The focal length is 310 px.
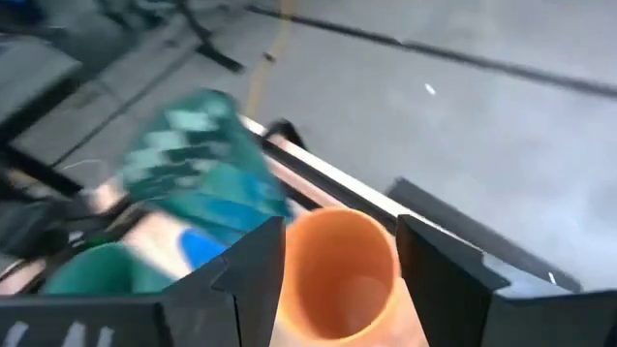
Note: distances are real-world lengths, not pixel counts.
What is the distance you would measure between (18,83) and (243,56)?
175.5 cm

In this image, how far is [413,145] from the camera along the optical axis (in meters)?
1.514

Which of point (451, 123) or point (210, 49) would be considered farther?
point (210, 49)

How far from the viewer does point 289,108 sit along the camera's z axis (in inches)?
76.72

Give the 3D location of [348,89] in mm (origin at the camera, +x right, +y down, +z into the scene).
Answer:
(239, -503, 1880)

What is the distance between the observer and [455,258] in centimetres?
7.1

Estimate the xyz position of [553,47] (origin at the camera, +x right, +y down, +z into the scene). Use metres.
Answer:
(1.269, -0.650, 1.582)

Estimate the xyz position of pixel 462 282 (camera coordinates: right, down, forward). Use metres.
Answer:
(0.033, 0.023, 0.066)

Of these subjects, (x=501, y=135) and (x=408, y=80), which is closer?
(x=501, y=135)

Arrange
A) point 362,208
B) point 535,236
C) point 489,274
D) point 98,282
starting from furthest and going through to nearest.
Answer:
point 535,236 > point 362,208 > point 98,282 > point 489,274

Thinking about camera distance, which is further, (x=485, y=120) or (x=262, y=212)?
(x=485, y=120)

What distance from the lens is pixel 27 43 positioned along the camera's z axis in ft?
3.277

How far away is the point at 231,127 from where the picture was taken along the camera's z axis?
7.99 inches

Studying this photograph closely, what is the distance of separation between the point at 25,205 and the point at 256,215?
0.484 meters

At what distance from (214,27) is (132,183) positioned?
3069 mm

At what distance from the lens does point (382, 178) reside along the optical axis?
1466 millimetres

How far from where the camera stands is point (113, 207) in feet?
2.042

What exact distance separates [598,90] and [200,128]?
1.836 m

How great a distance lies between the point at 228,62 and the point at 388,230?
2357mm

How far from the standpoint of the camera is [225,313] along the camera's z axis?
5.3cm

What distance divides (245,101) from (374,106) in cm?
88.4

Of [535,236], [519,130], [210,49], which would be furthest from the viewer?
[210,49]

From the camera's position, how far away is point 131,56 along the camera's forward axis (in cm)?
304.1
